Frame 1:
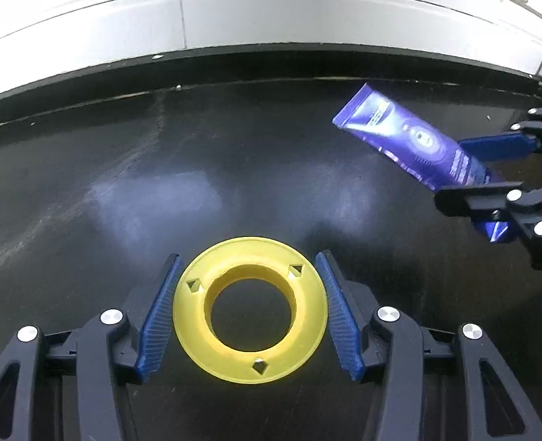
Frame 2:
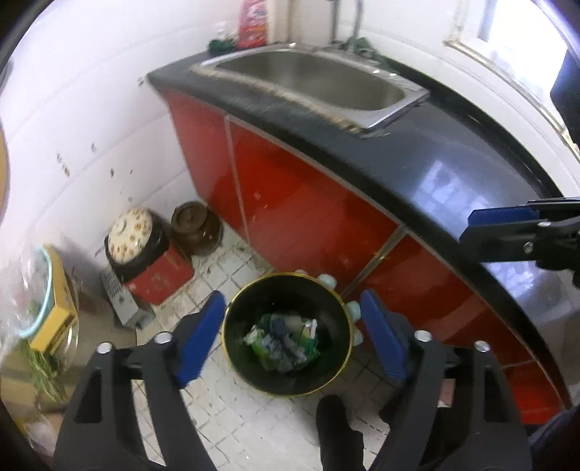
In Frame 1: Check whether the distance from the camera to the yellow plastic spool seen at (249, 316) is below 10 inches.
Yep
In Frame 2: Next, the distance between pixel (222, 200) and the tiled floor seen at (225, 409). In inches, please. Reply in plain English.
About 31.9 inches, straight-line.
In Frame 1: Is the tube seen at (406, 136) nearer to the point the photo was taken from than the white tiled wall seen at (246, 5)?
Yep
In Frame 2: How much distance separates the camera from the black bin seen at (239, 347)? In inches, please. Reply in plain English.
The depth is 16.7 inches.
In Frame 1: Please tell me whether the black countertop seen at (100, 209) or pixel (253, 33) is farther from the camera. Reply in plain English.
Pixel (253, 33), it's more distant.
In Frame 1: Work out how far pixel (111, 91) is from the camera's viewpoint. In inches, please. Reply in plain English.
Maybe 11.0 inches.
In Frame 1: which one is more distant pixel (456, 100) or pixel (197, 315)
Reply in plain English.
Pixel (456, 100) is the more distant one.
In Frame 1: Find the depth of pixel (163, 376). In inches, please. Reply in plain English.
Looks like 6.2 inches.
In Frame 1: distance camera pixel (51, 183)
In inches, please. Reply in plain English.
Somewhere near 8.7 inches.
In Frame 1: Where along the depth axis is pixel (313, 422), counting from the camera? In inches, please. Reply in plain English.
About 6.0 inches from the camera.
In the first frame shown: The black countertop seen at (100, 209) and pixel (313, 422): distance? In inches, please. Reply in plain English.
Roughly 8.7 inches.
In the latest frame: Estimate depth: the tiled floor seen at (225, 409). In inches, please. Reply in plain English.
I'd say 25.2 inches.
